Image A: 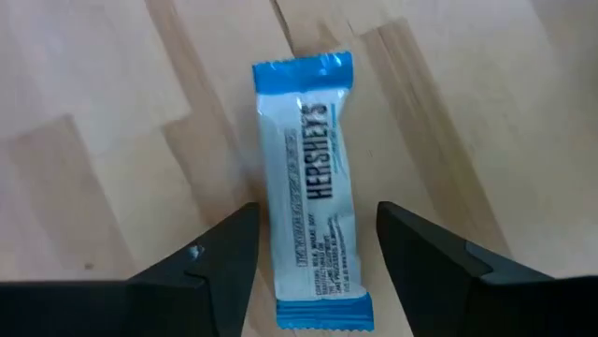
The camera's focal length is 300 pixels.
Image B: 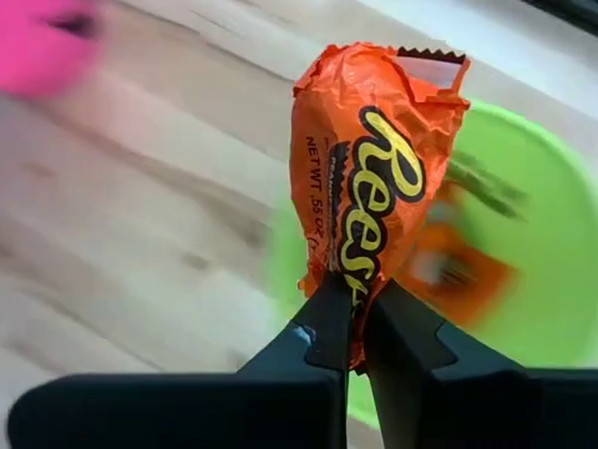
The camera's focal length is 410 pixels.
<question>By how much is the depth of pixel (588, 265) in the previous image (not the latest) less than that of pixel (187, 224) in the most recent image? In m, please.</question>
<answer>0.192</answer>
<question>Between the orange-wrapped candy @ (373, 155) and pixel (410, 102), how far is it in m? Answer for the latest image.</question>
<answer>0.017</answer>
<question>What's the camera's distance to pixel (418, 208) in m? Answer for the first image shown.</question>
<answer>0.113</answer>
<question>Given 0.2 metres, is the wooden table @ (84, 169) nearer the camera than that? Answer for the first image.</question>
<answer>Yes</answer>
